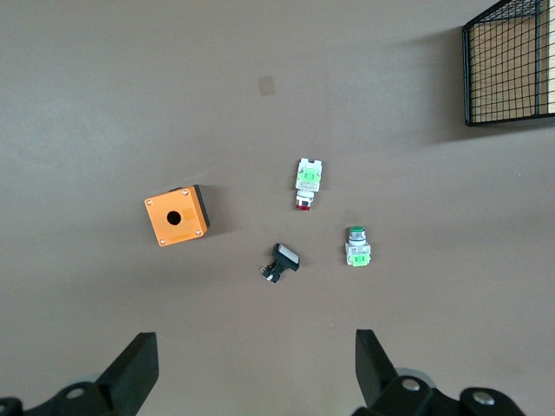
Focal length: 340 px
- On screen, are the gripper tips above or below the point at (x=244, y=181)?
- In the shot, the gripper tips are below the point at (x=244, y=181).
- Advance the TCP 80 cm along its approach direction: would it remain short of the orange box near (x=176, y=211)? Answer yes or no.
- No.
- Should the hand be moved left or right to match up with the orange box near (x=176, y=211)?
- Left, that's it.
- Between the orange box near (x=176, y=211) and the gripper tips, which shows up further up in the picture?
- The orange box near (x=176, y=211) is further up in the picture.
